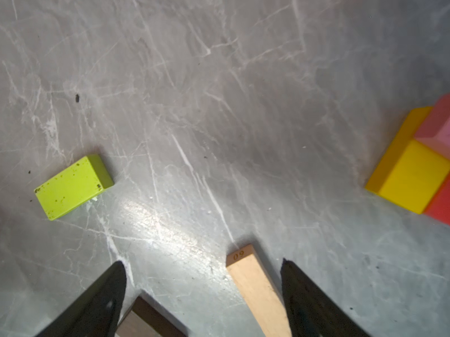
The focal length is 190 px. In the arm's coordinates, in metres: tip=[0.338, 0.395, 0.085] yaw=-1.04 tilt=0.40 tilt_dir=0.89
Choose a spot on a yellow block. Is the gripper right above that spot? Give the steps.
Yellow block: at (410, 173)
Spot straight below the gripper: (213, 218)
Gap right in the picture: about 0.131 m
Gap up in the picture: about 0.040 m
Picture right, in the arm's axes = (cos(yaw), sin(yaw)) = (cos(-1.04), sin(-1.04)) = (0.506, -0.862)
Picture up, in the arm's axes = (-sin(yaw), cos(yaw)) = (0.862, 0.506)
Move = gap right * picture right + gap up * picture up = 0.131 * (0.506, -0.862) + 0.040 * (0.862, 0.506) = (0.101, -0.093) m
Goal = tip + move = (0.338, 0.395) + (0.101, -0.093) = (0.439, 0.302) m
Length of the move = sqrt(0.101^2 + (-0.093)^2) = 0.137 m
Lined up (within 0.02 m)? 0.137 >= 0.02, so no
